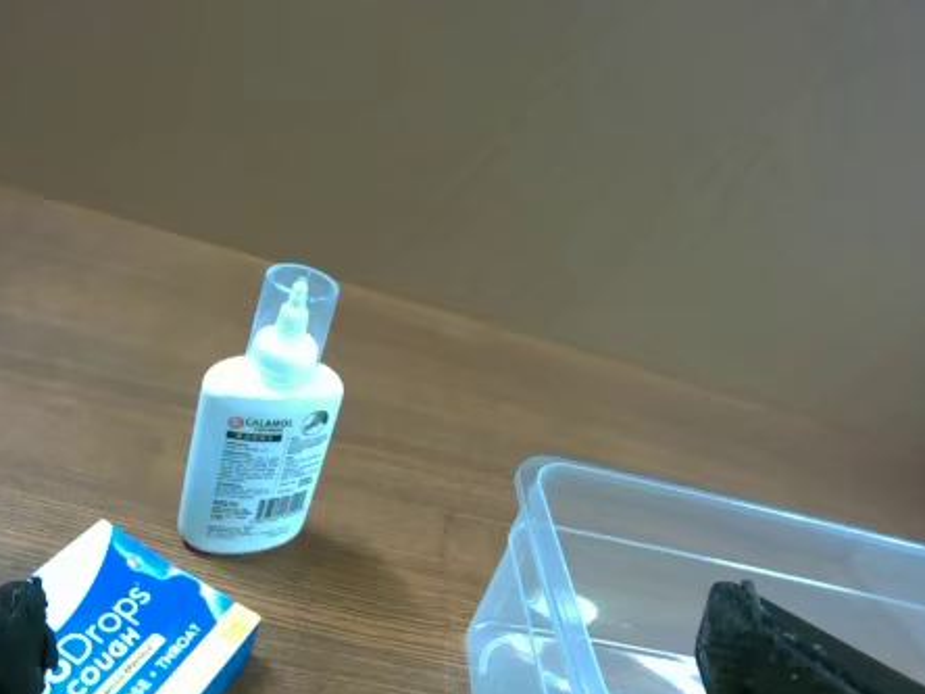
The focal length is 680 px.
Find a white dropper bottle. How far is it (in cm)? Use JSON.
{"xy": [263, 447], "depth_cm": 28.1}
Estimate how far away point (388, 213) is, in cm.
58.6
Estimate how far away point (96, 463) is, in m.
0.340
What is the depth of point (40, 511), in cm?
30.5
